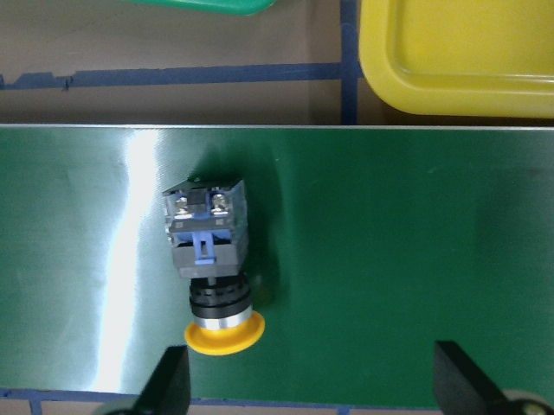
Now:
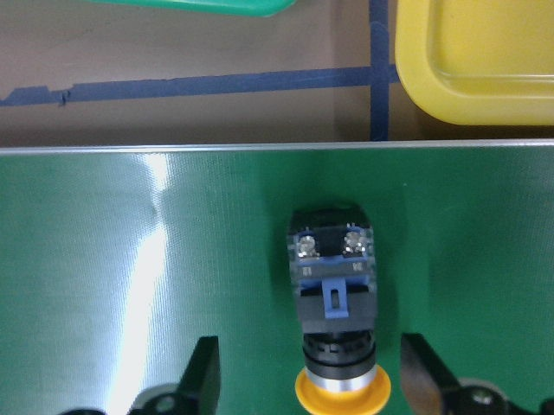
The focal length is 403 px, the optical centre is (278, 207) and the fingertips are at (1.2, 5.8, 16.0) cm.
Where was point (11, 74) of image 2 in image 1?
[19, 61]
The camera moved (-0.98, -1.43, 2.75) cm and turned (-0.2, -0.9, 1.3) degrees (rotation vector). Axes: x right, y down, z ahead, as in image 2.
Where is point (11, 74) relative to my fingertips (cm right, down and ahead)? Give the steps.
Same point in image 1: (19, 61)
Lens distortion: small
With the camera's turn undone = (19, 61) rotated by (0.2, 0.9, -1.3) degrees = (24, 67)
Shift in x = 24 − 11 = 13 px
Pixels from centre = 24 − 278 = -254 px
Depth = (focal length × move right − pixels from centre × move ahead) / shift = (403 × (-0.98) − (-254) × 2.75) / 13 = (-394.94 − (-698.5)) / 13 = 303.56 / 13 = 23.4 cm
Right of the camera ≈ -15.7 cm
Down from the camera ≈ -7.7 cm
Offset = (right, down, depth) − fingertips = (-15.7, -7.7, 23.4) − (1.2, 5.8, 16.0) = (-16.9, -13.5, 7.4) cm
Would the fingertips close on that exact spot? no
